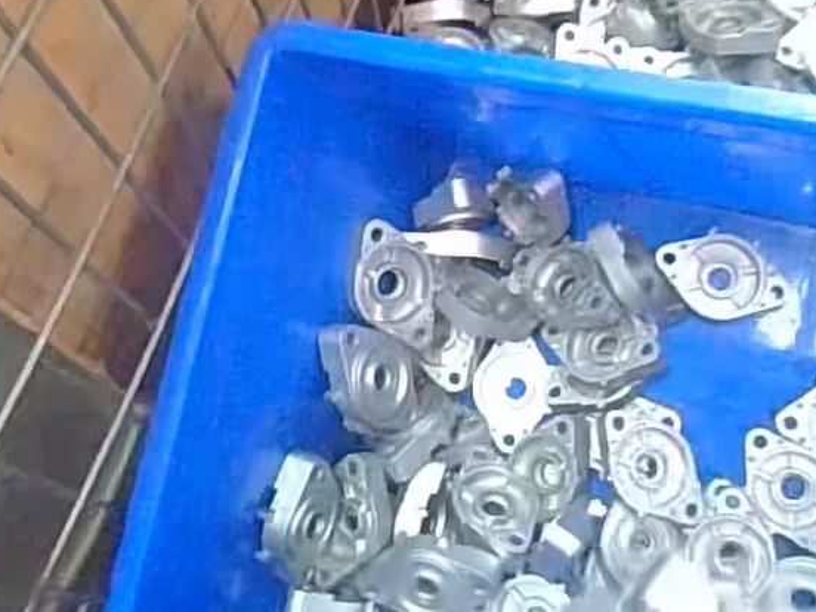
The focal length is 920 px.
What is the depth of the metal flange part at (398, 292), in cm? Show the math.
Opposite edges: (372, 219), (425, 349)
Real span ≈ 10.1 cm
Apparent span = √((425 - 372)² + (349 - 219)²) = 140 px
Depth = focal length · real span / apparent span = 920 · 10.1 / 140 = 66.4 cm
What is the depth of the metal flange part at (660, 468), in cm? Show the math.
Opposite edges: (639, 397), (668, 519)
Real span ≈ 9.2 cm
Apparent span = √((668 - 639)² + (519 - 397)²) = 125 px
Depth = focal length · real span / apparent span = 920 · 9.2 / 125 = 67.7 cm
